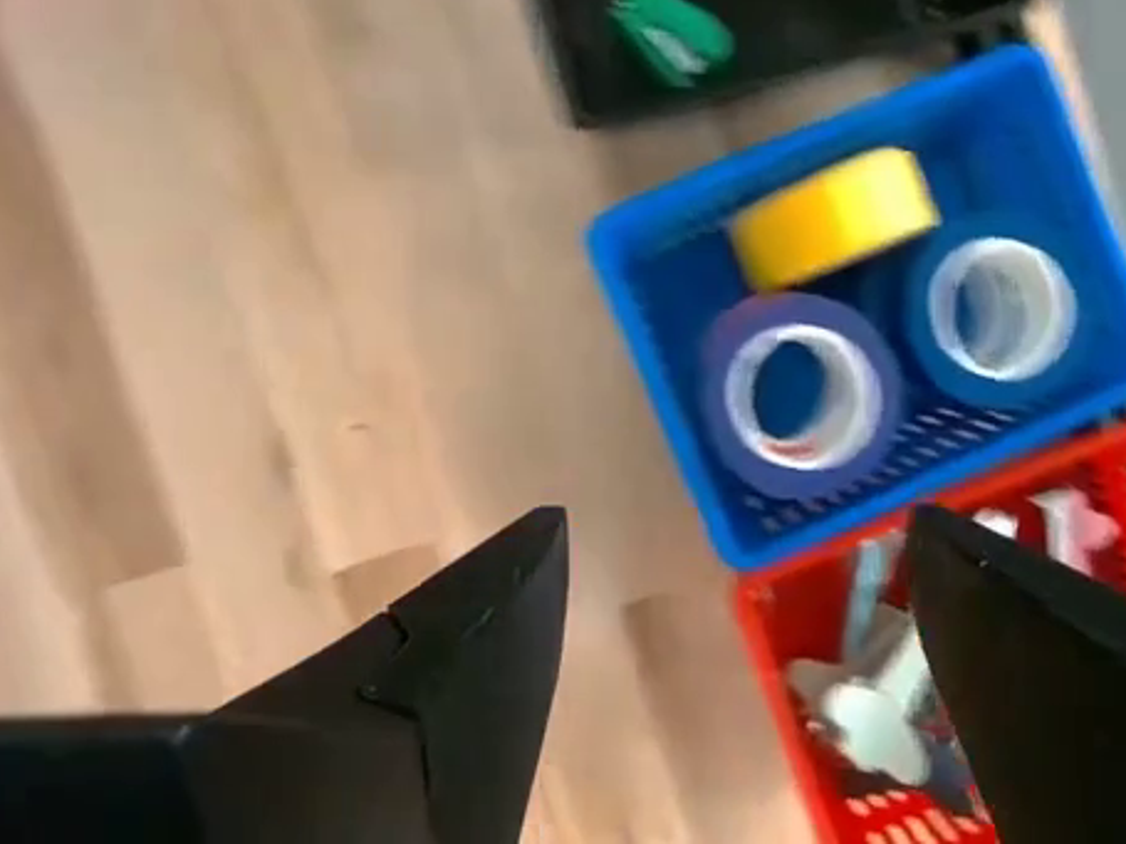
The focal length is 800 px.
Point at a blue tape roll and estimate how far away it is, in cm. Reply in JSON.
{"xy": [803, 464], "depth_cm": 24.2}
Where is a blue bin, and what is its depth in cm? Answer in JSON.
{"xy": [973, 117], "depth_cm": 27.1}
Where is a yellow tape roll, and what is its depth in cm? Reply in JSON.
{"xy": [859, 204], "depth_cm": 23.4}
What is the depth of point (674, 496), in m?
0.29
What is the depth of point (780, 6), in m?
0.29
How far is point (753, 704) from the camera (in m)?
0.29
